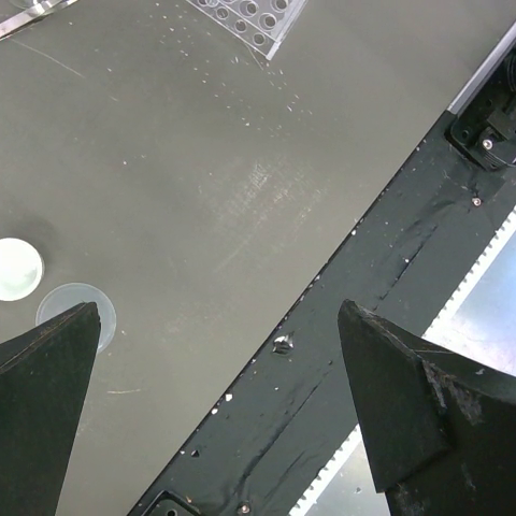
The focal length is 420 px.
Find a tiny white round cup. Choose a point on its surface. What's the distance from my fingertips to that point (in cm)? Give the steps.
Where the fingertips would meet: at (216, 313), depth ≈ 14.9 cm
Tiny white round cup: at (9, 266), depth ≈ 30.8 cm
Ahead = object depth - fingertip depth = 30.8 - 14.9 = 15.9 cm
Right of the fingertips ≈ -15.2 cm
Down from the fingertips ≈ -1.4 cm
Total distance = sqrt(ahead^2 + right^2 + down^2) = sqrt(15.9^2 + (-15.2)^2 + (-1.4)^2) = 22.0 cm
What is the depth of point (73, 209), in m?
0.35
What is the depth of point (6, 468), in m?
0.09
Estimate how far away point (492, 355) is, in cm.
40.4
